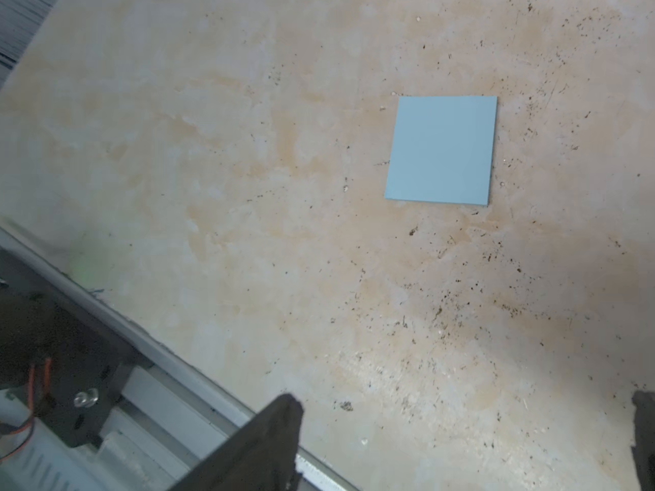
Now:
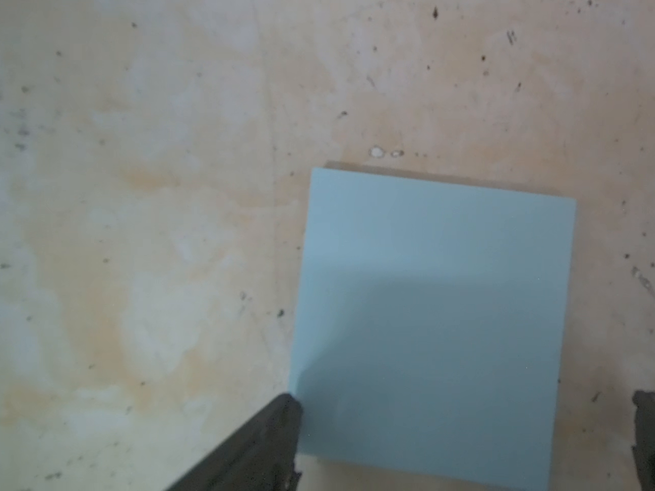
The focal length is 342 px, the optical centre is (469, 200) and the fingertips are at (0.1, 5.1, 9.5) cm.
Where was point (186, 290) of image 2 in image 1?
[317, 136]
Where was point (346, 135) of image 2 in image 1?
[384, 87]
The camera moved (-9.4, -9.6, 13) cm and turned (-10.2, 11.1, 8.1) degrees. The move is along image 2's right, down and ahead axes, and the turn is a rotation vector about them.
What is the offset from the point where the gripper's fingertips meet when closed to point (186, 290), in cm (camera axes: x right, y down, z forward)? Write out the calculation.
Match in image 1: (317, 136)
Lens distortion: small, but non-square pixels can throw off triangulation
Depth ≈ 10.1 cm
Right of the camera ≈ -8.4 cm
Down from the camera ≈ 2.5 cm
From the fingertips = (right, down, depth) − fingertips = (-8.4, 2.5, 10.1) − (0.1, 5.1, 9.5) = (-8.5, -2.6, 0.6) cm
Would closing now pinch that exact spot? no
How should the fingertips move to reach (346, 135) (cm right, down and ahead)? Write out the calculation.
Match in image 1: (384, 87)
Lens distortion: small, but non-square pixels can throw off triangulation
Depth ≈ 10.3 cm
Right of the camera ≈ -3.7 cm
Down from the camera ≈ -1.8 cm
From the fingertips = (right, down, depth) − fingertips = (-3.7, -1.8, 10.3) − (0.1, 5.1, 9.5) = (-3.8, -6.9, 0.8) cm
Would closing now pinch that exact spot? no
